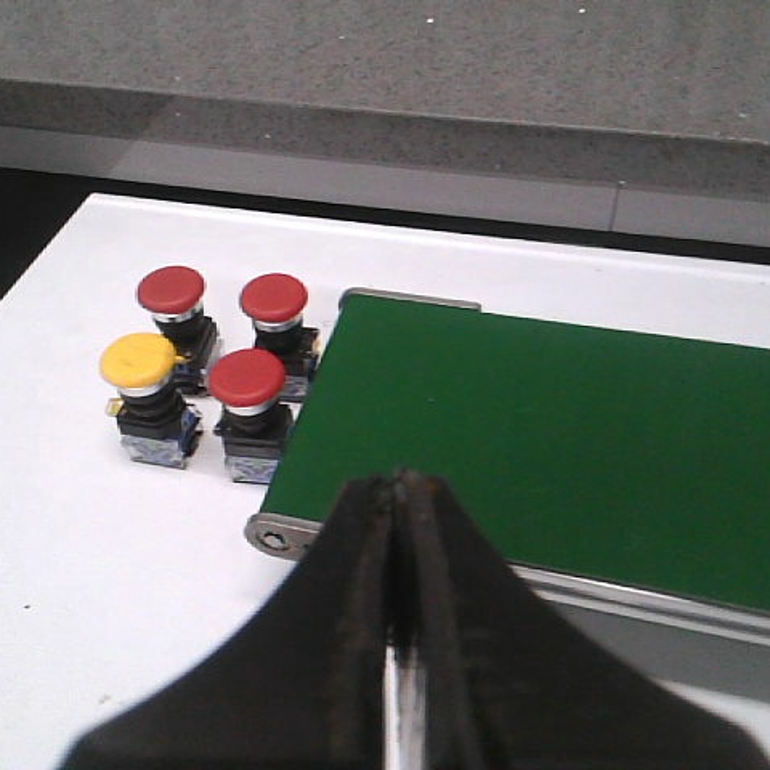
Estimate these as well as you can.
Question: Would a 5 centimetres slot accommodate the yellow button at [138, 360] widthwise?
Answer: Yes

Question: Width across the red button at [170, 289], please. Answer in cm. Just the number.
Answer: 3.6

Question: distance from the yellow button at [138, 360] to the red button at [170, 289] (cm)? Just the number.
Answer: 5.6

